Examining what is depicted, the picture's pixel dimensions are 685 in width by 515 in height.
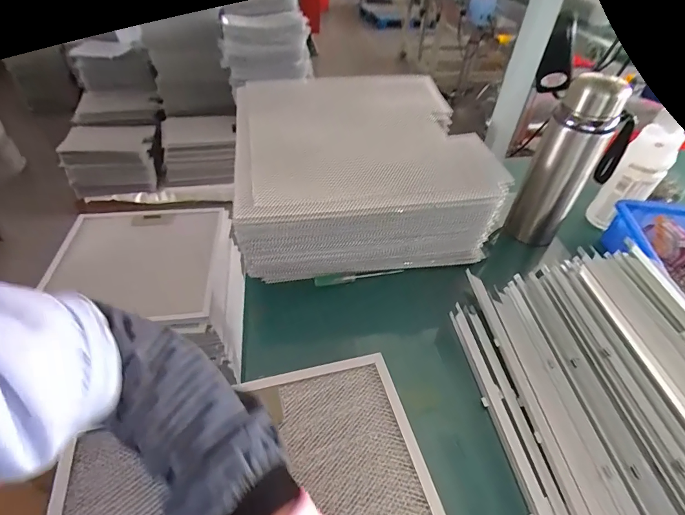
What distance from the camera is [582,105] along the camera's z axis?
0.484m

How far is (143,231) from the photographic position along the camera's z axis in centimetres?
90.0

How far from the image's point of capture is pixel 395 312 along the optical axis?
61.2cm

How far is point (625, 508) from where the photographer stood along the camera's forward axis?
1.067 ft

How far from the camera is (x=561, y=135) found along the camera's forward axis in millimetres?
518

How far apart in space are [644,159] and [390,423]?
0.549 metres

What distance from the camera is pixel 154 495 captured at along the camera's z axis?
1.139 feet

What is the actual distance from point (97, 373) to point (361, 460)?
25.1 centimetres

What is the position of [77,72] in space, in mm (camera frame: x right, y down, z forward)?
(-1053, -732, 1494)

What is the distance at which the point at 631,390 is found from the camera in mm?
370

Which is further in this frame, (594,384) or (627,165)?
(627,165)

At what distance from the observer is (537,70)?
0.568 meters

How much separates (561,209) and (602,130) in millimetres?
125

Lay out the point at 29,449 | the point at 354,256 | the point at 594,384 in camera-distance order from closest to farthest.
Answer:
1. the point at 29,449
2. the point at 594,384
3. the point at 354,256

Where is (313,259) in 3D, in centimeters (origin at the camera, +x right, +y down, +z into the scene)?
(-4.0, 0.2, 50.9)

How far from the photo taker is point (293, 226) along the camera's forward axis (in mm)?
454

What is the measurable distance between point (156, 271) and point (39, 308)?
836 mm

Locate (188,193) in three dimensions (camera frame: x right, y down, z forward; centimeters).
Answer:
(-73.4, -30.6, 179.4)

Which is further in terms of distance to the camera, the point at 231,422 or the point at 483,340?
the point at 483,340

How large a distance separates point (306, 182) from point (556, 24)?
495 mm

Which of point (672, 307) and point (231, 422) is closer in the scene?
point (231, 422)

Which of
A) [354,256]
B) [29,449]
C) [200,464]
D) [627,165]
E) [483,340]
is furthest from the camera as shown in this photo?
[627,165]

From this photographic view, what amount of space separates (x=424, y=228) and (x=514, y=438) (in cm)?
26.0
